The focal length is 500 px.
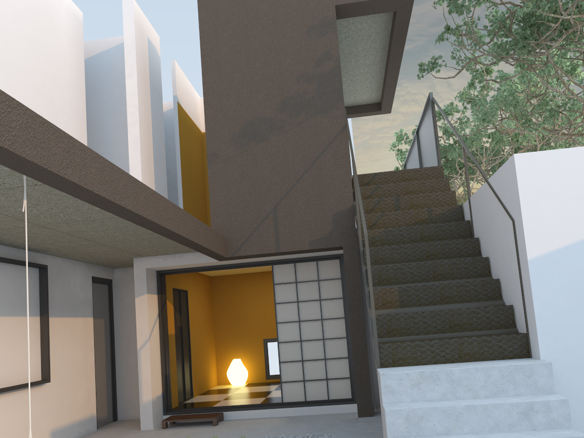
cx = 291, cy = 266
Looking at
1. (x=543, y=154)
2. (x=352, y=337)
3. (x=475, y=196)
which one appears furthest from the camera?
(x=352, y=337)

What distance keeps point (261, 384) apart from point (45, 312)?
14.5 feet

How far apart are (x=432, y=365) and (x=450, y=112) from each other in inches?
367

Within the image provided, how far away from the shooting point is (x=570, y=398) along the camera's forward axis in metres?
3.53

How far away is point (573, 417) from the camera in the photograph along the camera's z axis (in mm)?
3510

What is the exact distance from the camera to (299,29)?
20.7 ft

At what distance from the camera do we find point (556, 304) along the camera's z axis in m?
3.60

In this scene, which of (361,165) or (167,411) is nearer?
(167,411)

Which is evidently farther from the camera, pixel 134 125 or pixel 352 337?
pixel 134 125

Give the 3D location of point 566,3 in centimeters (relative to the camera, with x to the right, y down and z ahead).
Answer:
(297, -285, 544)

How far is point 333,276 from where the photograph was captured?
22.0ft

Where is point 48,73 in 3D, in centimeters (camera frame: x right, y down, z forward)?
(-298, -237, 616)

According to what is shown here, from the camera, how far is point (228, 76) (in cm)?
634

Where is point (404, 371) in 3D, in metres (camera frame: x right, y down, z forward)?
(0.78, 0.73, 3.52)

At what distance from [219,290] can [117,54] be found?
4.37 meters

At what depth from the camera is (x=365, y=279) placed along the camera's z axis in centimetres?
478

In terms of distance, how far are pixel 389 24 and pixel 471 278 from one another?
170 inches

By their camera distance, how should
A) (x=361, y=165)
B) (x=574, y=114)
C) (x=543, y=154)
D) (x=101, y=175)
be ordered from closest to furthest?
(x=101, y=175)
(x=543, y=154)
(x=574, y=114)
(x=361, y=165)

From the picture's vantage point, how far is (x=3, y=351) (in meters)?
4.89

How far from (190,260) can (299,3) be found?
3524 millimetres

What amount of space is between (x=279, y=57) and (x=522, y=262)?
13.3ft

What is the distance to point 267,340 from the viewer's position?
371 inches

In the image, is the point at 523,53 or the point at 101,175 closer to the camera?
the point at 101,175
